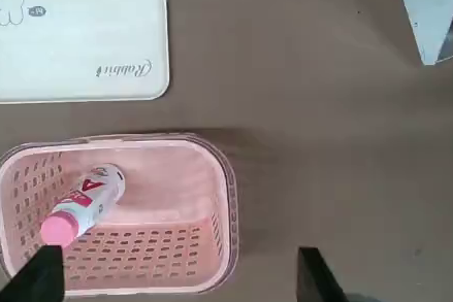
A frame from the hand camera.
How far is the pink basket at 225,211 from the end of the gripper fingers in centimeters? -> 32.0
The bottle at 84,204 left of the gripper? Write 1 for yes and 0 for no. -> 1
How much more must the gripper move forward for its fingers to be level with the bottle at 84,204 in centimeters? -> 32.9
